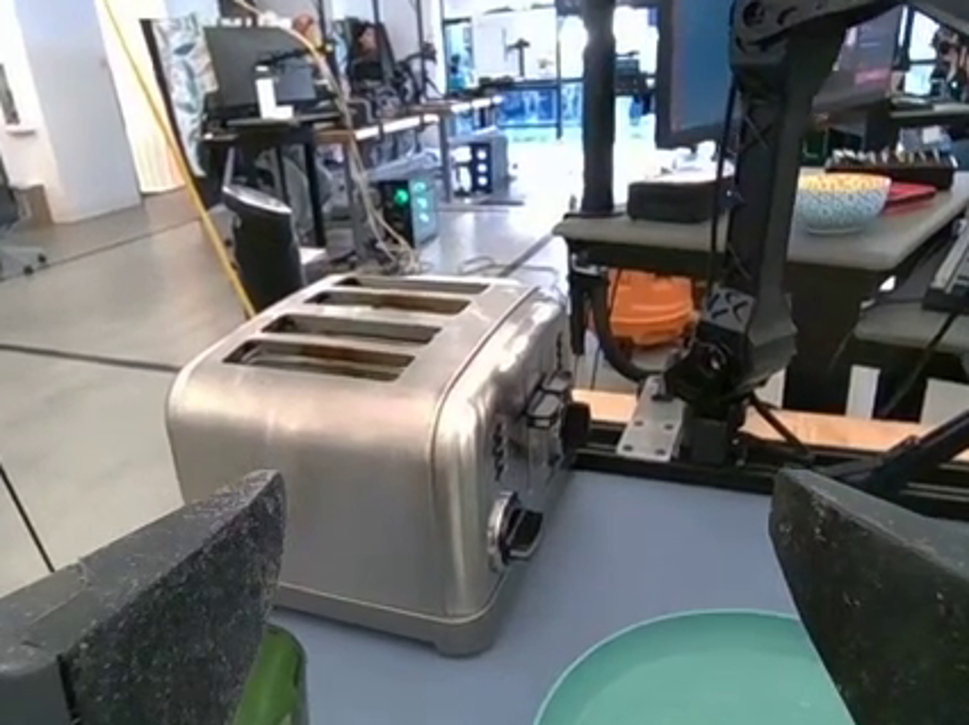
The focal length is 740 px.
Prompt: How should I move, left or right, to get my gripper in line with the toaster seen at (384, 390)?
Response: left

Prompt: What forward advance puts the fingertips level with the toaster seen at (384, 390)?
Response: ~34.6 centimeters

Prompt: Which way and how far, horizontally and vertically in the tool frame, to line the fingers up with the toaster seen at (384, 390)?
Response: 6.5 centimeters left; 10.7 centimeters down

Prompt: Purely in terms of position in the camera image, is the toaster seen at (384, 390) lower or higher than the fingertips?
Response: higher

